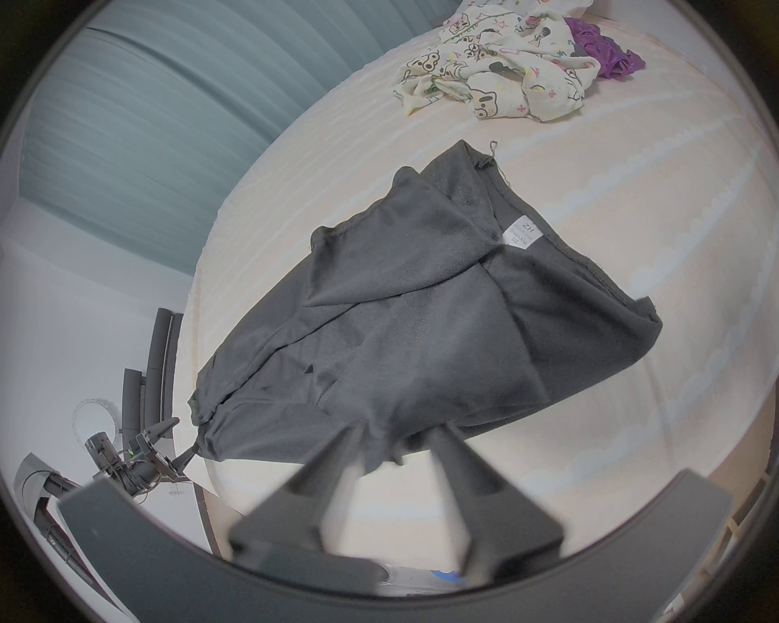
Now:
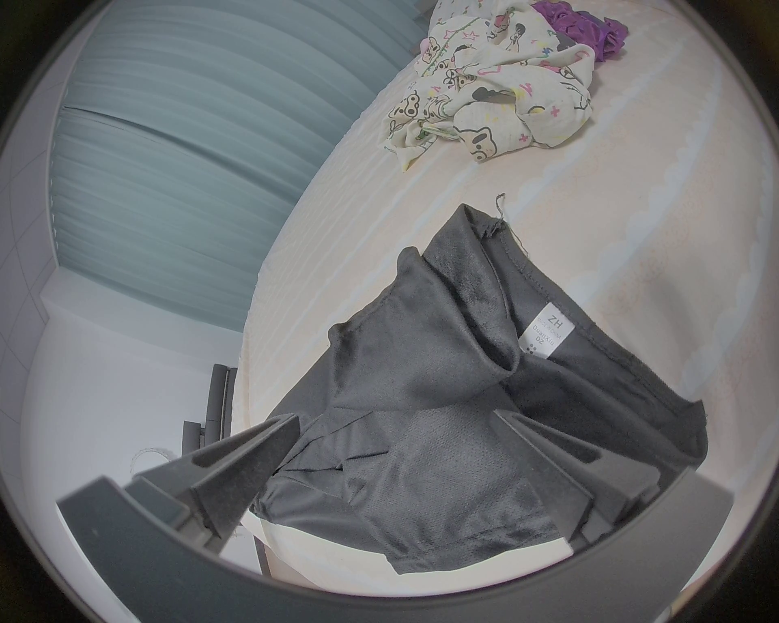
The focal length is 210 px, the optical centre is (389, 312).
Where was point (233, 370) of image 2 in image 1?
[178, 315]
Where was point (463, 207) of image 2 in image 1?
[462, 141]
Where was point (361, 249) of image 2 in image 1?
[351, 174]
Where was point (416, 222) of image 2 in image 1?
[413, 155]
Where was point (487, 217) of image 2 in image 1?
[481, 153]
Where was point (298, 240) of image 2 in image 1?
[273, 172]
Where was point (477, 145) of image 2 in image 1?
[482, 103]
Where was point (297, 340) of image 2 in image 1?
[264, 261]
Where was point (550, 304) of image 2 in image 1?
[525, 216]
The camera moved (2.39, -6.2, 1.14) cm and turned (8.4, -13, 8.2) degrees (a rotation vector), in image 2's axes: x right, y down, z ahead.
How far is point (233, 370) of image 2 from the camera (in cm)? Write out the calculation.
Match in image 1: (178, 315)
Lens distortion: too large to triangulate
Depth ≈ 188.7 cm
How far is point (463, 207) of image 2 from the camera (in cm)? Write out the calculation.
Match in image 1: (462, 141)
Lens distortion: too large to triangulate
Depth ≈ 14.7 cm
